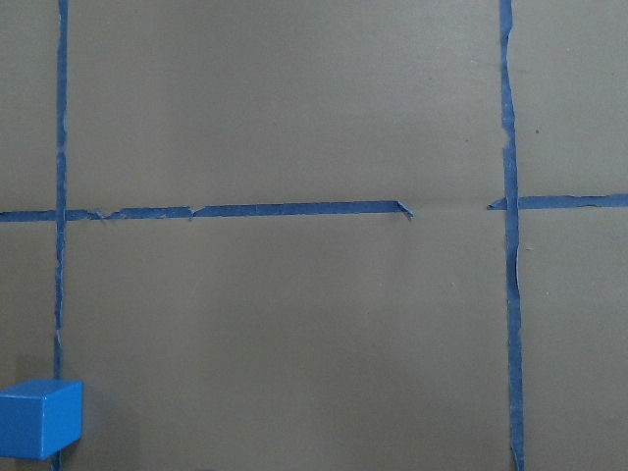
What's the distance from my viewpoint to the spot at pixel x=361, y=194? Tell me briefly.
Maybe 38.0 centimetres.
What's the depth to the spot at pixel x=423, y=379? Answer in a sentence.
That's 36.6 centimetres.
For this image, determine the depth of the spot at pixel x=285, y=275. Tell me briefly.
Around 38.5 centimetres.
